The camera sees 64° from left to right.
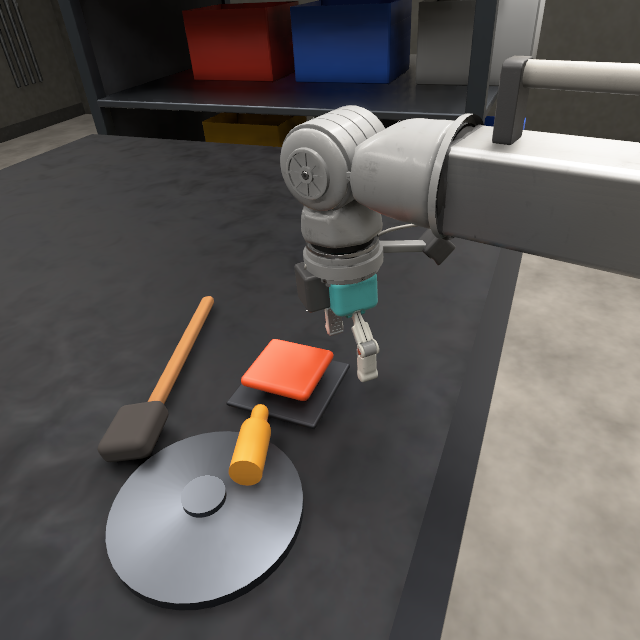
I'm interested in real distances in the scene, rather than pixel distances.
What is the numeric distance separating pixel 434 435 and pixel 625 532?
1153 millimetres

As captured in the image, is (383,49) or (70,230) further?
(383,49)

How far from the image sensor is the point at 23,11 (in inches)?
190.22

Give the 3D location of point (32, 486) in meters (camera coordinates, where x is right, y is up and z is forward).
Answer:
(-0.259, -0.150, 0.462)

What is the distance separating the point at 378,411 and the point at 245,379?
0.449 ft

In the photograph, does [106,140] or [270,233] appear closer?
[270,233]

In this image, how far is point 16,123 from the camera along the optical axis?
495.5cm

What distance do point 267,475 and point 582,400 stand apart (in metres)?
1.560

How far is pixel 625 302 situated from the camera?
214.1 cm

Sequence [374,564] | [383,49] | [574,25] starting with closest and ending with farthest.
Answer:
[374,564] → [383,49] → [574,25]

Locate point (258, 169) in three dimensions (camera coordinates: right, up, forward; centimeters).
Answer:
(-13.6, 33.3, 113.8)

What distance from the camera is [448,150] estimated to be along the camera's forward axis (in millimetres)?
316

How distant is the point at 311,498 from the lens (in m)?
0.435

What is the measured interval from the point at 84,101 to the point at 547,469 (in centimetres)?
591.2

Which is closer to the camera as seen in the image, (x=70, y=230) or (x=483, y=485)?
(x=70, y=230)

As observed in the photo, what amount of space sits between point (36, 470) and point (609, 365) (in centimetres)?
187.3

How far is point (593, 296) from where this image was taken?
7.186 ft

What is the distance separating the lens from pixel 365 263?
422 mm

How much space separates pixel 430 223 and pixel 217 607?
0.306 m

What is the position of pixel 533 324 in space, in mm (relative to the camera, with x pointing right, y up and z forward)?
(853, -18, 2054)

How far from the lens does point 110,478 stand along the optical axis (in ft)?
1.524

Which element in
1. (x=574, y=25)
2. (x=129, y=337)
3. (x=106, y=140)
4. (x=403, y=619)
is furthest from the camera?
(x=574, y=25)

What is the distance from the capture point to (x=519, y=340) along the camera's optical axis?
1976 mm
